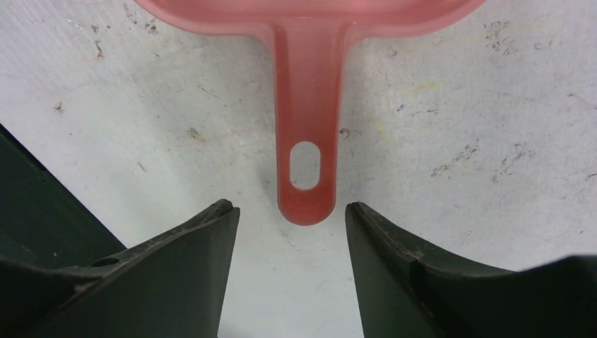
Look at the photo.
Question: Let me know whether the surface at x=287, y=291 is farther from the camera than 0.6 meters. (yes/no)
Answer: No.

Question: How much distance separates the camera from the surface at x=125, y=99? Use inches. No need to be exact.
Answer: About 6 inches.

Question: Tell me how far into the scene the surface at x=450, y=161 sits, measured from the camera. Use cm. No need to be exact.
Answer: About 18 centimeters.

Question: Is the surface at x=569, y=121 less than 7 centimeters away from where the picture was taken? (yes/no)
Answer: No.

